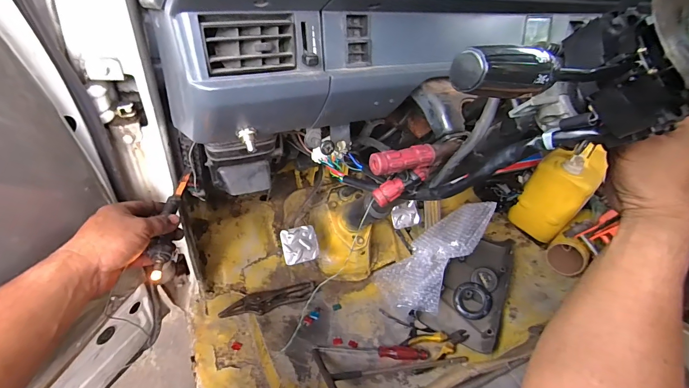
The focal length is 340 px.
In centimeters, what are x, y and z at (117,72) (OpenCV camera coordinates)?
(-29.5, -15.7, 44.2)

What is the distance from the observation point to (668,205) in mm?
304

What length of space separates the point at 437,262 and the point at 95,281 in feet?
2.306

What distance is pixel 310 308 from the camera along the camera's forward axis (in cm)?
78.1

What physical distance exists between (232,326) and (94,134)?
19.93 inches

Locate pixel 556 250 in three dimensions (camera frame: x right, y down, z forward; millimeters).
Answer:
(596, 159, 959)

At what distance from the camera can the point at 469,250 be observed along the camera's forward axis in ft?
2.350

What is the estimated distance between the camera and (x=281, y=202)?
2.872 feet

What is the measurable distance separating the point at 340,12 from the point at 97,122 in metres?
0.352

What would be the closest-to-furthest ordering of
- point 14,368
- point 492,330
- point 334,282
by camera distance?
point 14,368 → point 492,330 → point 334,282

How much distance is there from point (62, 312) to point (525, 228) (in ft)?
3.559

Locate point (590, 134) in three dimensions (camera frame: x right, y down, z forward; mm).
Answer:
(192, -46, 266)

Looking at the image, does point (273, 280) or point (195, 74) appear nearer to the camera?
point (195, 74)

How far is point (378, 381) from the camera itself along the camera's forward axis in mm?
688

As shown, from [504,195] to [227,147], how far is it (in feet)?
2.611

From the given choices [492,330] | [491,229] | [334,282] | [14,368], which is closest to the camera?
[14,368]

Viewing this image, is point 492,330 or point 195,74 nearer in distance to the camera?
point 195,74

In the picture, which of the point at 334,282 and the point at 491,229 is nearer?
the point at 334,282

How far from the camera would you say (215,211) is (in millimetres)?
816

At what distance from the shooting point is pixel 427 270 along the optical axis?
83.9 cm

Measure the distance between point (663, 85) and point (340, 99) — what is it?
0.255m

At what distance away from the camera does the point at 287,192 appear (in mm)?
897

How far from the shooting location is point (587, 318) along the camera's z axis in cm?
30.0
